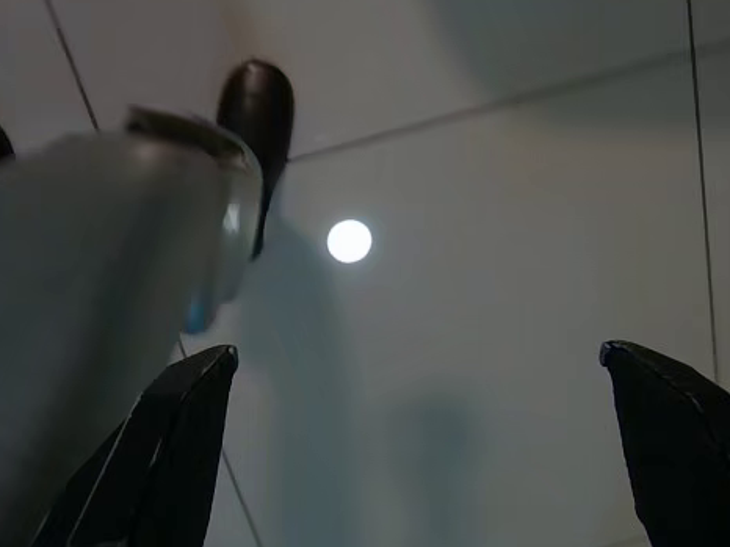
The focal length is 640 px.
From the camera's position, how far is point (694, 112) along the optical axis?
2.610 ft

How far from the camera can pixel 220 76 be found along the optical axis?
2.253ft

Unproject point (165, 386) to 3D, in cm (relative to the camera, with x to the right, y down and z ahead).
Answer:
(-2.9, 1.6, 9.3)

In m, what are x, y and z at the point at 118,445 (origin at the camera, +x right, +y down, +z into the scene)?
(-0.031, 0.022, 0.080)

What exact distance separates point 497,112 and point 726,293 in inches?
15.46

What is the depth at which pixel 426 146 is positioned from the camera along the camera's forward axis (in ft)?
2.404

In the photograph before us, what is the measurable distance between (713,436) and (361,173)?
2.167 feet

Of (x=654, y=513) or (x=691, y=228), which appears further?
(x=691, y=228)

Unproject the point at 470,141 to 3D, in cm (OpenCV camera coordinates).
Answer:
(12.4, -15.3, 74.0)

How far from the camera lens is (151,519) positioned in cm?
7.5

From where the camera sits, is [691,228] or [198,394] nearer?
[198,394]

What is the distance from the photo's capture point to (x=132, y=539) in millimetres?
70

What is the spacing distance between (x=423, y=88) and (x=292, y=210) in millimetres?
204

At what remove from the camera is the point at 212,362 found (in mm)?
103

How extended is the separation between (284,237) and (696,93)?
534mm

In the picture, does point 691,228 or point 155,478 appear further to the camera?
point 691,228

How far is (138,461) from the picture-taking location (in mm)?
78

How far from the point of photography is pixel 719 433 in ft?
0.267

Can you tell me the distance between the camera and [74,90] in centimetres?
66.5

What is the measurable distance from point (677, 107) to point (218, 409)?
0.830 meters
